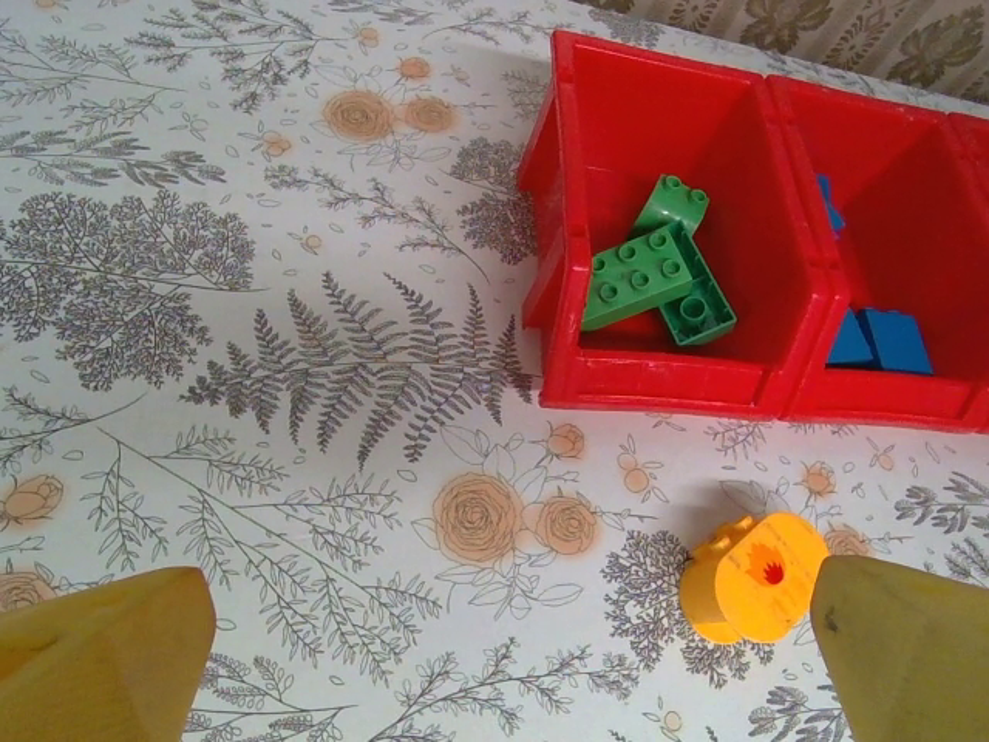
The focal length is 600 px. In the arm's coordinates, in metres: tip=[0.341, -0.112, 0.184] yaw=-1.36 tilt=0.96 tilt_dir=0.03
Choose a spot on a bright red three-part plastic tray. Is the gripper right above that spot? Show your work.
Bright red three-part plastic tray: at (629, 116)
Where the gripper would land: (405, 651)
Offset right in the picture ≈ 0.098 m
Offset up in the picture ≈ 0.264 m
Picture right, in the arm's axes = (cos(yaw), sin(yaw)) = (cos(-1.36), sin(-1.36)) = (0.209, -0.978)
Picture up, in the arm's axes = (-sin(yaw), cos(yaw)) = (0.978, 0.209)
Move = offset right · picture right + offset up · picture up = 0.098 · (0.209, -0.978) + 0.264 · (0.978, 0.209) = (0.279, -0.041) m
Target = tip + move = (0.341, -0.112) + (0.279, -0.041) = (0.620, -0.153) m
Length of the move = √(0.279² + (-0.041)²) = 0.282 m
Lined up (within 0.02 m)? 0.282 ≥ 0.02, so no
